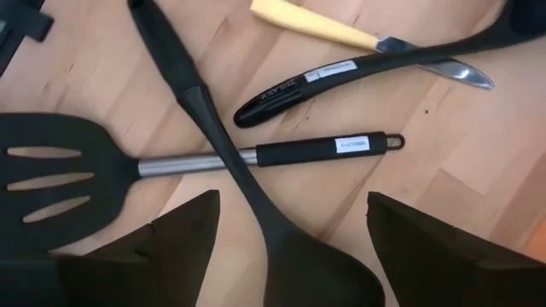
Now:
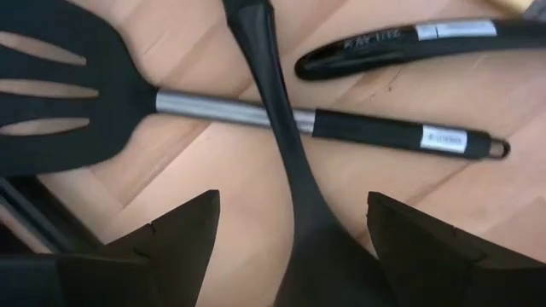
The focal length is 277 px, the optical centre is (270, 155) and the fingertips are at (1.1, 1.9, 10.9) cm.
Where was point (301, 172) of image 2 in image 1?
[258, 196]
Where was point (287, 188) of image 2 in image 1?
[251, 211]
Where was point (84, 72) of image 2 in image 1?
[80, 161]
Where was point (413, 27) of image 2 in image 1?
[302, 75]
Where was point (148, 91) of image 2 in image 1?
[131, 164]
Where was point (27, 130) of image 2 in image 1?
[42, 215]
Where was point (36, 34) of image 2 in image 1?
[39, 142]
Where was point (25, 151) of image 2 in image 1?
[41, 232]
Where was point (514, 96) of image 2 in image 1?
[393, 101]
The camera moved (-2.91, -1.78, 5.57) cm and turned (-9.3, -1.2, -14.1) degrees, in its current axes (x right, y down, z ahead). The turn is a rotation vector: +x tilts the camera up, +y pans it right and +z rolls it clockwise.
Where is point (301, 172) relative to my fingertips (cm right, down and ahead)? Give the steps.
Match in image 1: (258, 196)
Lens distortion: small
Corrected for the turn = (258, 196) rotated by (9.3, 1.2, 14.1) degrees = (260, 148)
Disparity in x = 260 − 301 = -41 px
Pixels from centre = 260 − 270 = -10 px
Depth = (focal length × move right − pixels from centre × move ahead) ÷ disparity = (277 × (-2.91) − (-10) × 5.57) ÷ (-41) = (-806.07 − (-55.7)) ÷ (-41) = -750.37 ÷ (-41) = 18.3 cm
Right of the camera = (x − centre x) × depth ÷ focal length = (301 − 270) × 18.3 ÷ 277 = 2.0 cm
Down from the camera = (y − centre y) × depth ÷ focal length = (172 − 155) × 18.3 ÷ 277 = 1.1 cm
Offset = (right, down, depth) − fingertips = (2.0, 1.1, 18.3) − (1.1, 1.9, 10.9) = (0.9, -0.8, 7.4) cm
Would the fingertips close on that exact spot? no
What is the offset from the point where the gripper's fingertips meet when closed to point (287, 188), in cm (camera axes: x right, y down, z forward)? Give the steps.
Match in image 1: (251, 211)
Lens distortion: small
Corrected for the turn = (251, 211) rotated by (9.3, 1.2, 14.1) degrees = (250, 160)
Disparity in x = 250 − 287 = -37 px
Pixels from centre = 250 − 270 = -20 px
Depth = (focal length × move right − pixels from centre × move ahead) ÷ disparity = (277 × (-2.91) − (-20) × 5.57) ÷ (-37) = (-806.07 − (-111.4)) ÷ (-37) = -694.67 ÷ (-37) = 18.8 cm
Right of the camera = (x − centre x) × depth ÷ focal length = (287 − 270) × 18.8 ÷ 277 = 1.2 cm
Down from the camera = (y − centre y) × depth ÷ focal length = (188 − 155) × 18.8 ÷ 277 = 2.2 cm
Offset = (right, down, depth) − fingertips = (1.2, 2.2, 18.8) − (1.1, 1.9, 10.9) = (0.1, 0.3, 7.9) cm
Would the fingertips close on that exact spot? no
